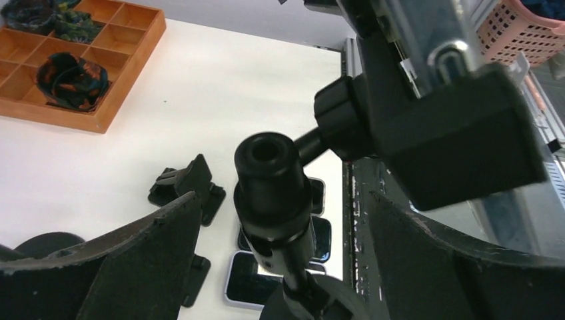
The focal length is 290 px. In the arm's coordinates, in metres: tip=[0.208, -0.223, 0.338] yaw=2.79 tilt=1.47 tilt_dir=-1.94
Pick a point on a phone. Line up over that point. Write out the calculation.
Phone: pixel (252, 283)
Where the gripper would land: (259, 295)
Offset right in the picture ≈ -0.012 m
Offset up in the picture ≈ 0.015 m
Picture right, in the arm's axes = (cos(yaw), sin(yaw)) = (cos(2.79), sin(2.79)) = (-0.939, 0.344)
Picture up, in the arm's axes = (-sin(yaw), cos(yaw)) = (-0.344, -0.939)
Move = offset right × picture right + offset up × picture up = -0.012 × (-0.939, 0.344) + 0.015 × (-0.344, -0.939) = (0.006, -0.018) m
Target = tip + move = (0.208, -0.223) + (0.006, -0.018) = (0.214, -0.241) m
Distance to move = √(0.006² + (-0.018)²) = 0.019 m
Already lined up (within 0.02 m)? 0.019 < 0.02, so yes
